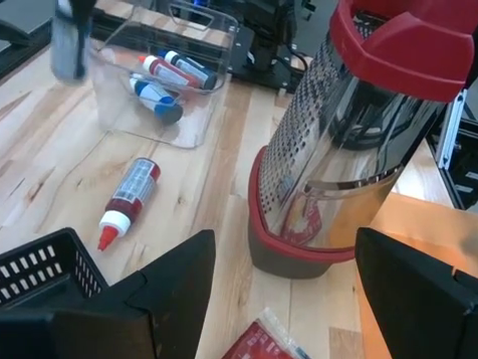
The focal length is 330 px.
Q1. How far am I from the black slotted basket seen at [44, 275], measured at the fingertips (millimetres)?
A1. Roughly 279 mm.

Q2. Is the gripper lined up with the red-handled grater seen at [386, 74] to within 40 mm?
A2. No.

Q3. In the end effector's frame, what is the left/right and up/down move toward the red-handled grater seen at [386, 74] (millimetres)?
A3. 65 mm to the right / 51 mm up.

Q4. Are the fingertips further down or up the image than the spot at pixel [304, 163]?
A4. Down.

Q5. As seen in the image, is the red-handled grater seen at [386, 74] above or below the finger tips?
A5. Above.

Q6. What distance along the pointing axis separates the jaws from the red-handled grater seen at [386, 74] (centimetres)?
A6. Roughly 10.9 cm.

